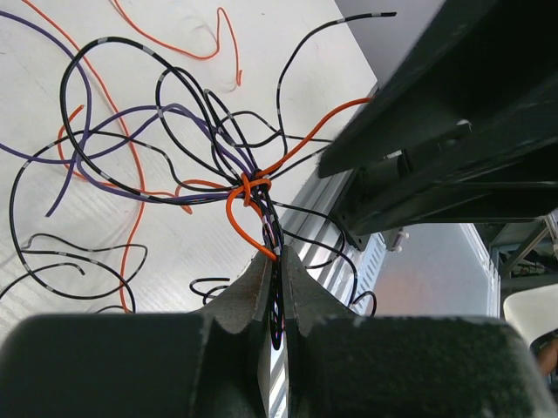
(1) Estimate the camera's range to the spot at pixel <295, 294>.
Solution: 91 mm.
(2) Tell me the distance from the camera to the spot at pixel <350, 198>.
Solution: Roughly 445 mm.
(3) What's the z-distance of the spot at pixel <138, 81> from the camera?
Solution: Maybe 273 mm.
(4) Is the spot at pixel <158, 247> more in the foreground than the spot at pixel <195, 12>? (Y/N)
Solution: Y
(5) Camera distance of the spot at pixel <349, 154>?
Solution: I'd estimate 138 mm.
